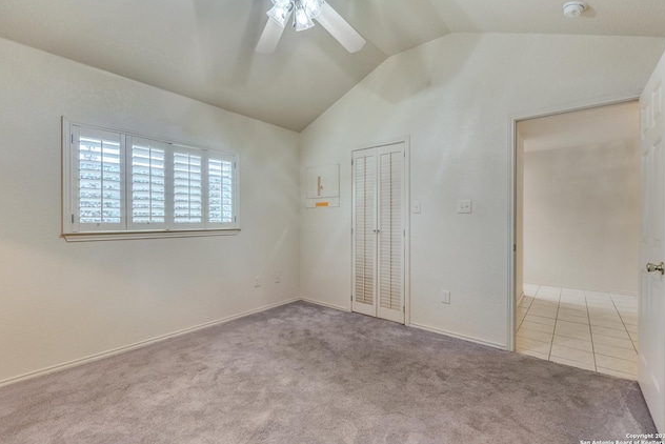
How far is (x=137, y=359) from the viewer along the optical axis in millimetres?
2552

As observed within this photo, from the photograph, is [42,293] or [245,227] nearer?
[42,293]

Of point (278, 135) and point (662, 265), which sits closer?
point (662, 265)

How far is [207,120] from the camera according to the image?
3.32m

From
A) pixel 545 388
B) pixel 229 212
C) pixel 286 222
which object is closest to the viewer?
pixel 545 388

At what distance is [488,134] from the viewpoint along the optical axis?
277 cm

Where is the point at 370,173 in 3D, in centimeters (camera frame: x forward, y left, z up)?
(361, -46, 59)

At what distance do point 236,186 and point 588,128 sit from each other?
4892 mm

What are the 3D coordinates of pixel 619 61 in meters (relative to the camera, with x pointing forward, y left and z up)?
(2.19, -2.09, 1.17)

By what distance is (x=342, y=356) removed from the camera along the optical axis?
259cm

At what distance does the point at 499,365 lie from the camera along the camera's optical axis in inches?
94.8

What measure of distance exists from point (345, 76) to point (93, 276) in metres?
3.22

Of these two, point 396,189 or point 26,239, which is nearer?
point 26,239

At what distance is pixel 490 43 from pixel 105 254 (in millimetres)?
3897

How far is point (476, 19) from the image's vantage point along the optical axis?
2.55 meters

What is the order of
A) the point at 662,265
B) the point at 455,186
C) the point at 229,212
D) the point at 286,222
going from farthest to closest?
1. the point at 286,222
2. the point at 229,212
3. the point at 455,186
4. the point at 662,265

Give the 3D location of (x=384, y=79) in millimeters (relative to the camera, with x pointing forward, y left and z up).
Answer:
(3465, -602, 1642)

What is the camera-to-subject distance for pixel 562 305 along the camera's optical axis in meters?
4.10

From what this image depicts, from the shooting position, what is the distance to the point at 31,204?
7.40ft

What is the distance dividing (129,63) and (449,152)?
118 inches

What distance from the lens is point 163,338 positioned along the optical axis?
9.73 ft

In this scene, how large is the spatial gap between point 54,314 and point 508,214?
3827 millimetres

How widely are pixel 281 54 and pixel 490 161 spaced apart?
2.24 metres
